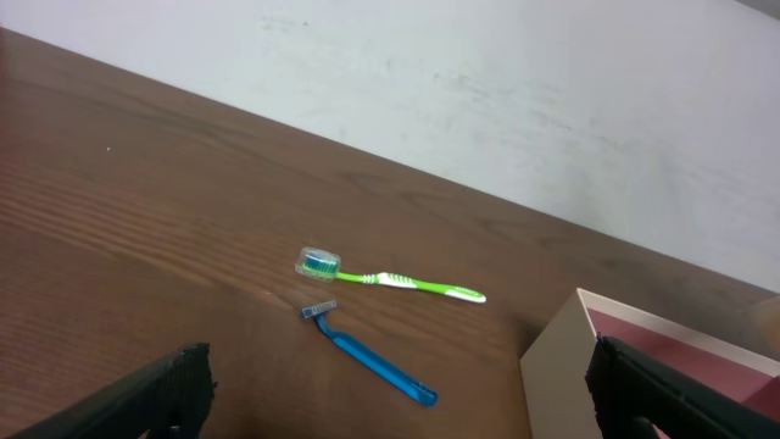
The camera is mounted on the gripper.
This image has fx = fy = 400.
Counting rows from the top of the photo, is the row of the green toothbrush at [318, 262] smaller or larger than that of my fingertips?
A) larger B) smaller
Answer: B)
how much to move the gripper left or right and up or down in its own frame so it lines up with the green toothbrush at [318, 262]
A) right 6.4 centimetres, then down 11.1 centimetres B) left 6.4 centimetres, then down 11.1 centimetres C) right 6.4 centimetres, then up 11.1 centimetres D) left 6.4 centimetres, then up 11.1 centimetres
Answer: B)
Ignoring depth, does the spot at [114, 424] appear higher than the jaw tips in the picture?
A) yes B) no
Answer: B)
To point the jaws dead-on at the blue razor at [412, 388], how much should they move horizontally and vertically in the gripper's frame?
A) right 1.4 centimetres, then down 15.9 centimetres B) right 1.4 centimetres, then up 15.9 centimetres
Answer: A)
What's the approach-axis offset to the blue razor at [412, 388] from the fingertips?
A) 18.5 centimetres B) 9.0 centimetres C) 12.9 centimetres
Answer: C)
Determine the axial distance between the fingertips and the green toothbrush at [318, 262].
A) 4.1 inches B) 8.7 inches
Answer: B)
